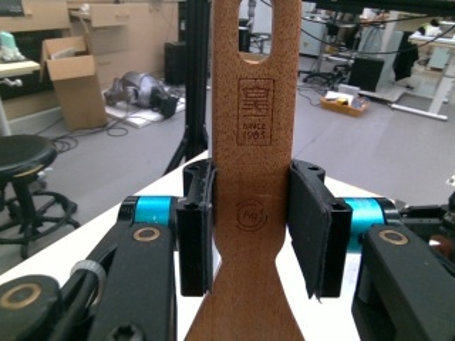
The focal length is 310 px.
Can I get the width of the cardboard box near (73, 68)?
around 0.28 m
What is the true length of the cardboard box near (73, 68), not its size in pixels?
around 0.68 m
